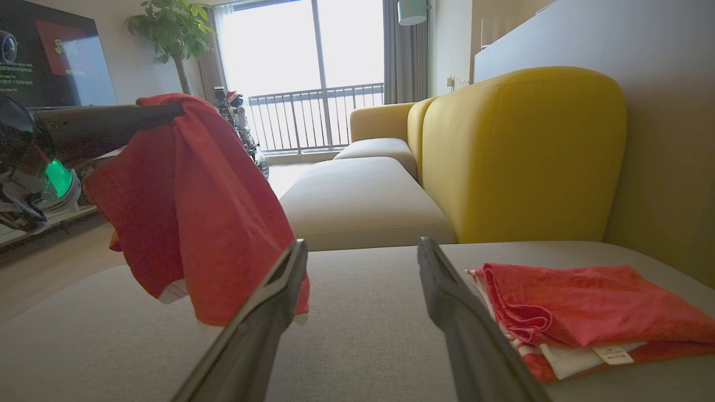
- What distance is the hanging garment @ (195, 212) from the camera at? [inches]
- Approx. 7.4 inches
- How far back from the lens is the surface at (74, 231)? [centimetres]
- Approx. 194.8 centimetres
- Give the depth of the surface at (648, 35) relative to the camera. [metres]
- Approx. 0.474 metres
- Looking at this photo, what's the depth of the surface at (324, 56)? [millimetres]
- Approx. 3633 millimetres
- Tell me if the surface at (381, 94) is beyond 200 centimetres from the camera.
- Yep
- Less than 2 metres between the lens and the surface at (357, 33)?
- Nope
